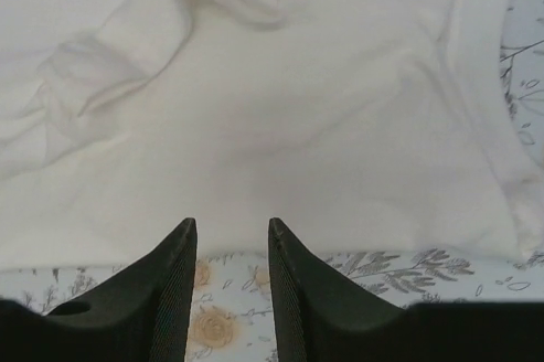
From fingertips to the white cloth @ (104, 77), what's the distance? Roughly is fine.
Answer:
The Euclidean distance from the gripper fingertips to the white cloth @ (104, 77) is 5 inches.
